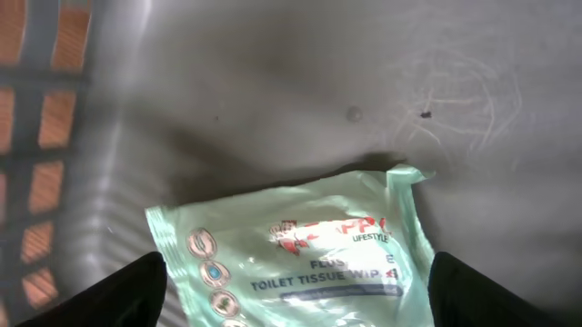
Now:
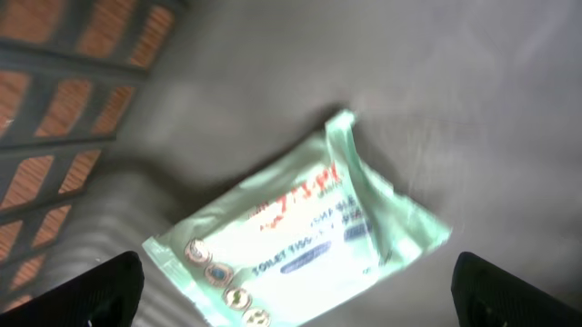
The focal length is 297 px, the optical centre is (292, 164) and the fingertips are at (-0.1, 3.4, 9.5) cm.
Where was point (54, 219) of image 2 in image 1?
[47, 177]
